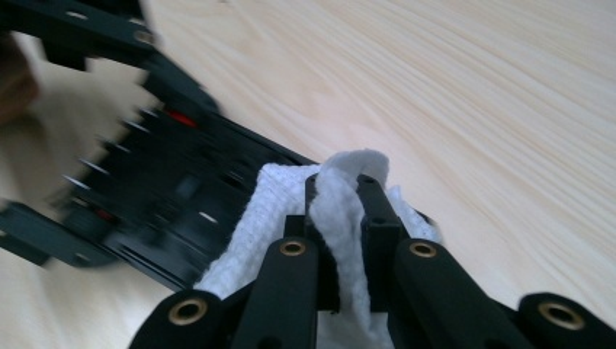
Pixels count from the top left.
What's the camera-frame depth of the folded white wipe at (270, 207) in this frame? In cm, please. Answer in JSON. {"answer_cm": 8.9}
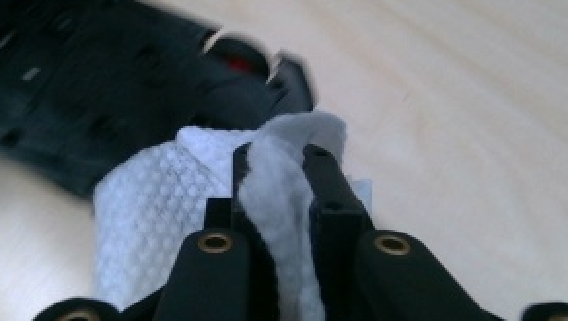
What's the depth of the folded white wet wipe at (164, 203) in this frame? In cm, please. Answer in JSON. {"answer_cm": 8.7}
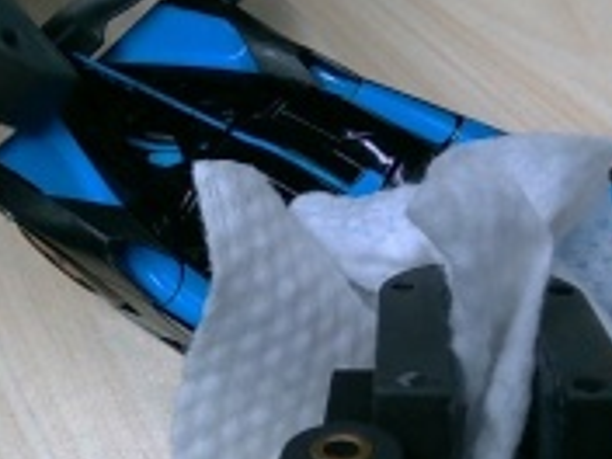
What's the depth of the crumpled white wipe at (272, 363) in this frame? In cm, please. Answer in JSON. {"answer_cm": 9.3}
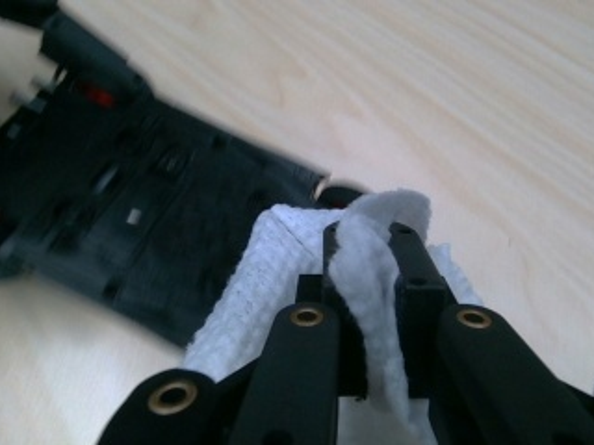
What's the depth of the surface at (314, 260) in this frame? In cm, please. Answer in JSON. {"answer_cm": 8.9}
